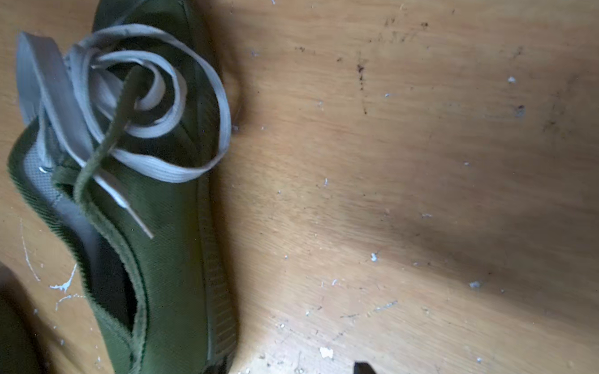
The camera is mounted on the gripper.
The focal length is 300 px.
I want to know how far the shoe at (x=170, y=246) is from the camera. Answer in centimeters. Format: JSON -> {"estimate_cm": 14}
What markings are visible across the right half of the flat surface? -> It is marked with scattered small pale flecks and some dark smudges.
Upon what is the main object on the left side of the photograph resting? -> On a wooden surface
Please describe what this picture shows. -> The picture shows a dark green shoe with loosely coiled, pale laces lying on a light brown wooden surface, with part of another dark green object at the lower left edge.
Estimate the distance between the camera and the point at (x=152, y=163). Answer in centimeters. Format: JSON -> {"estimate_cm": 14}
